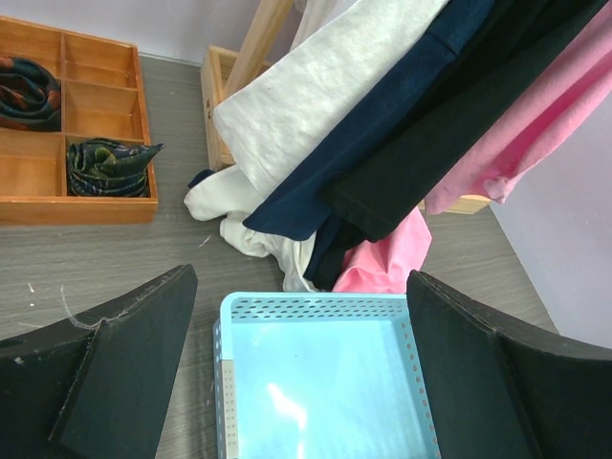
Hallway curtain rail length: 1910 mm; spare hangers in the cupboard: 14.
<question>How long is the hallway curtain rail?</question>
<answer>The hallway curtain rail is 1910 mm long.</answer>
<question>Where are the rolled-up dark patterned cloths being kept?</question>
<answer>They are in the compartments of the orange-brown wooden tray.</answer>
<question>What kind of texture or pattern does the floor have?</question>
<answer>Grey wood grain</answer>
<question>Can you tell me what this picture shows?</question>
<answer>Between two dark gripper fingers, it shows an empty light-blue basket on a grey floor, with white, navy, black and pink fabrics hanging beyond it and a divided wooden tray holding rolled cloths to the left.</answer>
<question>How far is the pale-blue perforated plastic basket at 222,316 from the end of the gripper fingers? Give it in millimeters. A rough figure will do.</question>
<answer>228 millimetres.</answer>
